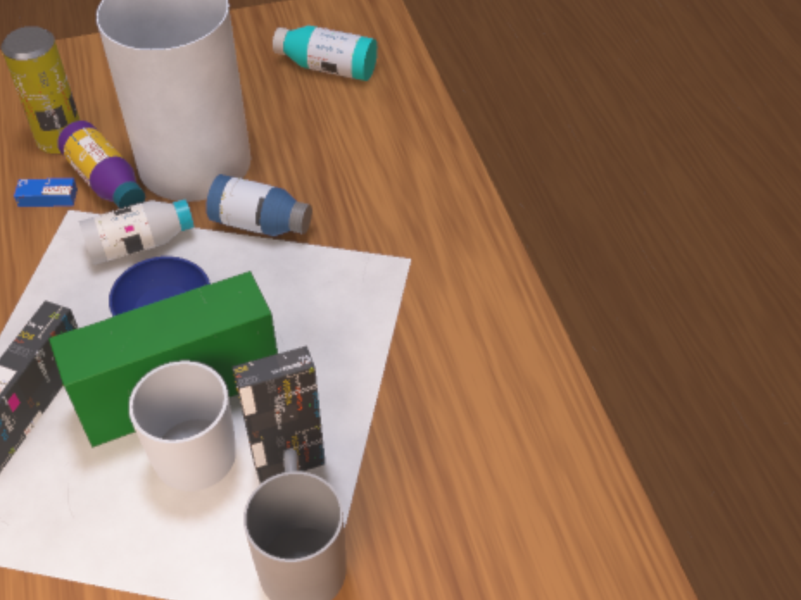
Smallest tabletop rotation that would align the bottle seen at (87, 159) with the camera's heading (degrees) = 39
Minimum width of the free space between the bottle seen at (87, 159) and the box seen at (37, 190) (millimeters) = 7
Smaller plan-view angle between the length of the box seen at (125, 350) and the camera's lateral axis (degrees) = 25
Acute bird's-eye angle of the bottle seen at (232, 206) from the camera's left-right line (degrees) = 18
